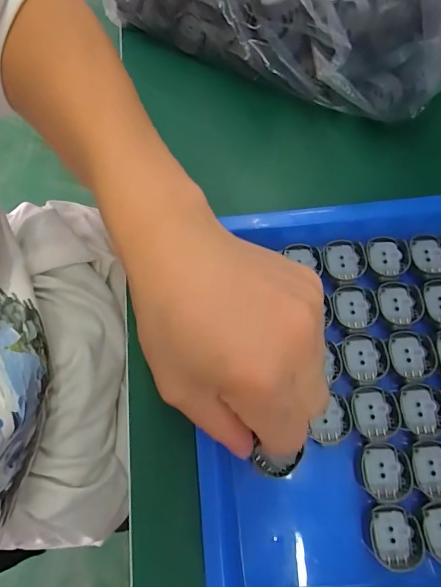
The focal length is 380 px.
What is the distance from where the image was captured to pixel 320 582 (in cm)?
19.2

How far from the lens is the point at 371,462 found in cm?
20.6

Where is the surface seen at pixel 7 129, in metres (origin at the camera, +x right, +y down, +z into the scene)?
(-0.606, -0.468, 1.088)

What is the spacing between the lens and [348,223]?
0.23 meters

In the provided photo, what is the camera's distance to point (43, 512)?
12.05 inches

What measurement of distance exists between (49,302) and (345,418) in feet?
0.83

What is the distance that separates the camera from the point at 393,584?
0.623 ft

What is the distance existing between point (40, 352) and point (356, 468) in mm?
221

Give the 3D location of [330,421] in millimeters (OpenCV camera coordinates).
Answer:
(61, 71, 213)

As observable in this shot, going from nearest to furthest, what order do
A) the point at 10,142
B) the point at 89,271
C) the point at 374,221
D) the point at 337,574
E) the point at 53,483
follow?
the point at 337,574
the point at 374,221
the point at 53,483
the point at 89,271
the point at 10,142

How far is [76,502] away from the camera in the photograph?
0.32m

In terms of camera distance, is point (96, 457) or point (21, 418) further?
point (96, 457)

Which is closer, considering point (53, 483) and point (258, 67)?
point (258, 67)

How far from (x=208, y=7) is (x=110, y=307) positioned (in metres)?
0.24

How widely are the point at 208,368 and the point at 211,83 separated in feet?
0.81

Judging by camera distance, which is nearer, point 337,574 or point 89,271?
point 337,574

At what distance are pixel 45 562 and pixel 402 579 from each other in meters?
0.87

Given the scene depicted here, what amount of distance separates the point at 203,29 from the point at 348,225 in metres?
0.18

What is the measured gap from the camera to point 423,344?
220 millimetres

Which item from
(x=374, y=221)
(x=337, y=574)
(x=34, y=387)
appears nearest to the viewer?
(x=337, y=574)

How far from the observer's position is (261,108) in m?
0.29

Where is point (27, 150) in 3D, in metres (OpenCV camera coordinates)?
(-0.571, -0.424, 1.134)

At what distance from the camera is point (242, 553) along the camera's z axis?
194mm
